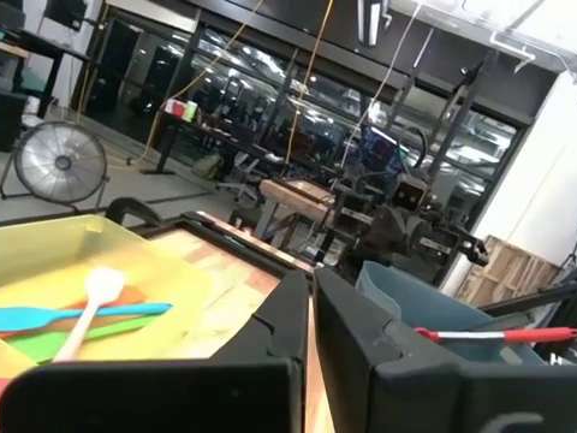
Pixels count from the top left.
Query: If I'm looking through this camera, how far away is the spot at (256, 306)? Tell me briefly.
Result: Looks like 0.619 m.
Query: Can you tell how far the spot at (460, 58) is from the camera? Tell me briefly.
Result: Close to 3.957 m.
Query: Is the spot at (348, 332) or is the spot at (576, 197) the farther one from the camera? Answer in a sentence.
Result: The spot at (576, 197) sits farther back.
